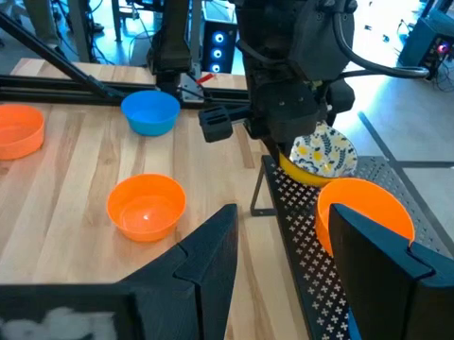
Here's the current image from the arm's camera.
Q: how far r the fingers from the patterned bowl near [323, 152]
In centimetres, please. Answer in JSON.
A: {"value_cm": 37.0}
